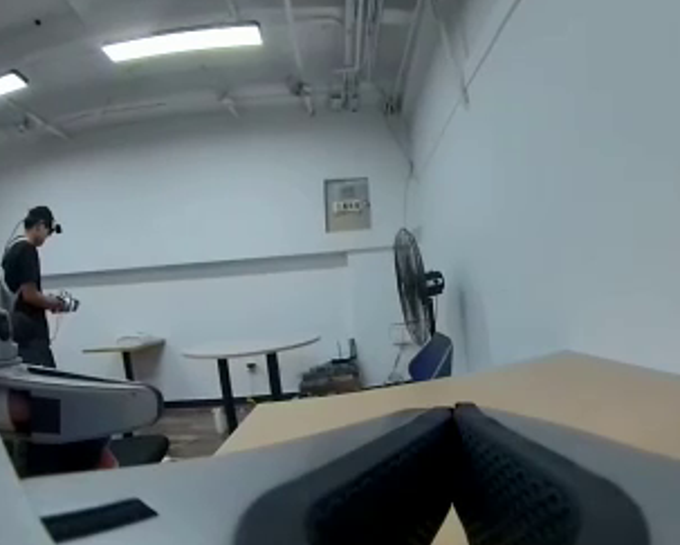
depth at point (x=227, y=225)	354 centimetres
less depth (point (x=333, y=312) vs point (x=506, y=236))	Point (x=506, y=236)
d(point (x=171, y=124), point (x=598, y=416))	436 centimetres
